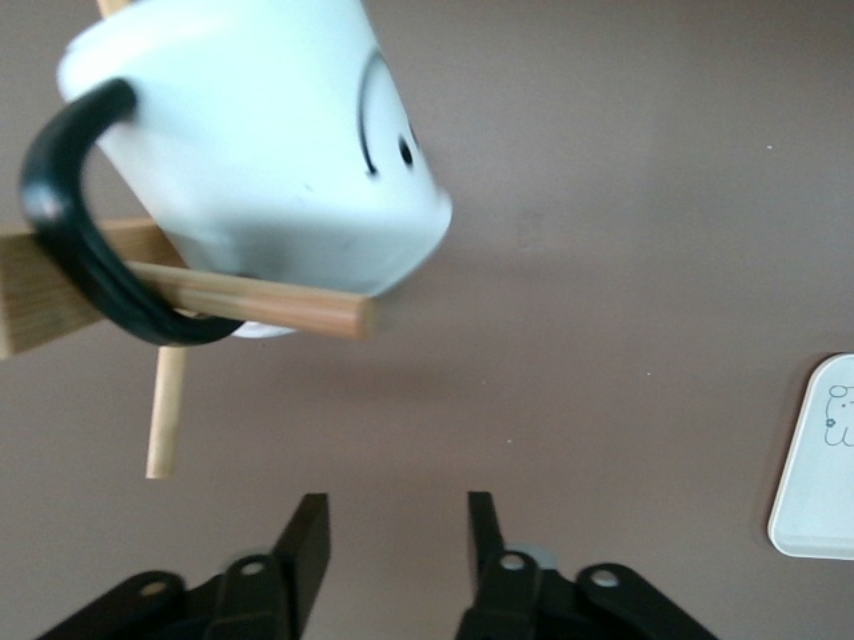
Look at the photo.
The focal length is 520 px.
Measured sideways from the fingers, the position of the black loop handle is 2.4 inches left.
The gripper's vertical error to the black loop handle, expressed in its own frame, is 3.3 inches up.
